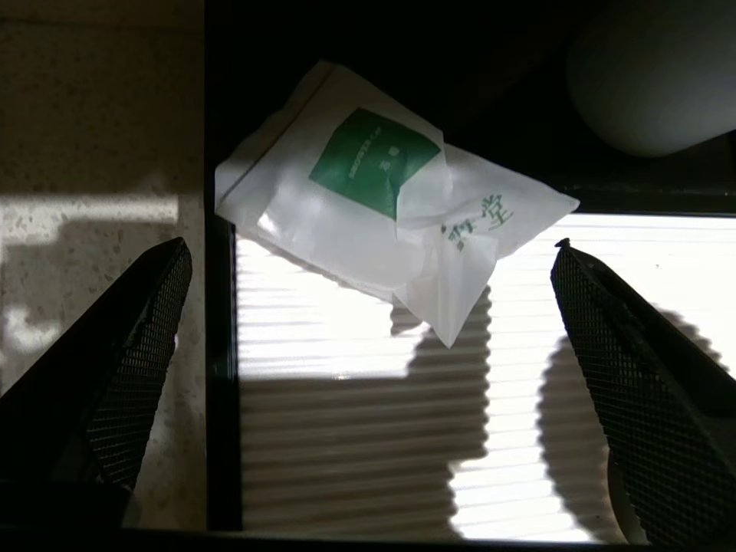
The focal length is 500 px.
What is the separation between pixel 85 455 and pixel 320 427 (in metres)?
0.128

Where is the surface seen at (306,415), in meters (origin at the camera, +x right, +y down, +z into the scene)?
(-0.024, 0.054, 0.189)

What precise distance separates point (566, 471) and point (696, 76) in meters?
0.154

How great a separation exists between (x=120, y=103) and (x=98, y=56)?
24 mm

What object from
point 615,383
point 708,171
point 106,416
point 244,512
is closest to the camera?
point 106,416

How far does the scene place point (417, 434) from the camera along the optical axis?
196 mm

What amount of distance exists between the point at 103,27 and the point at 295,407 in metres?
0.185

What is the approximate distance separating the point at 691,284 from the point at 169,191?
23.2 centimetres

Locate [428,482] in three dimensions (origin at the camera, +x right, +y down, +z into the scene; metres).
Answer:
(0.023, 0.079, 0.192)

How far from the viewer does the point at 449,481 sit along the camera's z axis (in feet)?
0.635

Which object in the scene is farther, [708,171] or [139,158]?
[708,171]

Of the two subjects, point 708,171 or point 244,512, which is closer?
point 244,512

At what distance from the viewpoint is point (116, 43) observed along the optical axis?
0.696ft

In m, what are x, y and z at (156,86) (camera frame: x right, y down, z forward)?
(-0.094, -0.084, 0.213)

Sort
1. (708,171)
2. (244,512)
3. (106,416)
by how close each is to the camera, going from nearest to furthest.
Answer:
(106,416)
(244,512)
(708,171)

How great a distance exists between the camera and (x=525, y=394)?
208mm

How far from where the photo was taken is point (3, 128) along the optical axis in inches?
7.60

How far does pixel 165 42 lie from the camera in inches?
8.58

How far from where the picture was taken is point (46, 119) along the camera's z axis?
0.198m

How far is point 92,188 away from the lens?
0.198 metres

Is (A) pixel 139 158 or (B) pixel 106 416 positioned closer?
(B) pixel 106 416

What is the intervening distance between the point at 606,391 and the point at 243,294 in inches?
5.39

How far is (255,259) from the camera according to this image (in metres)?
0.200
